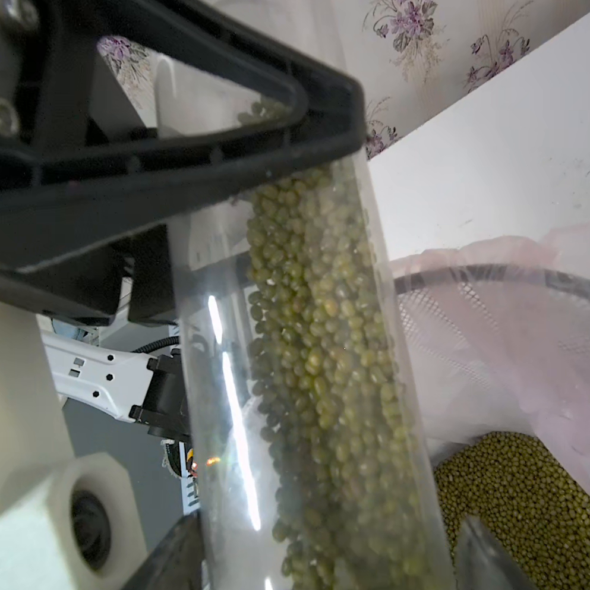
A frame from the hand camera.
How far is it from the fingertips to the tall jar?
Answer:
0.007 m
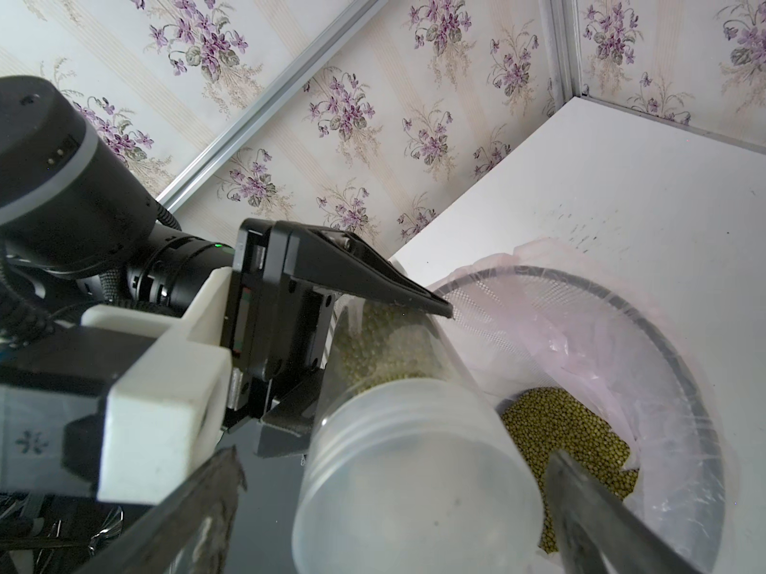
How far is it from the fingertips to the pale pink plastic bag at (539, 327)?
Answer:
0.238 m
